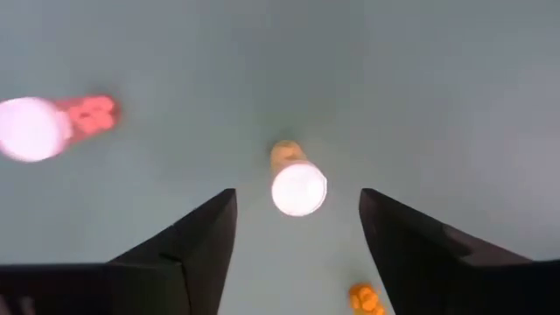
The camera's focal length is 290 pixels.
- I need to center on the white cap at (31,126). Shift left or right?
- left
- What forward distance along the gripper's axis separates the fingertips from the white cap at (31,126)? Report lengths in mm.
- 20 mm
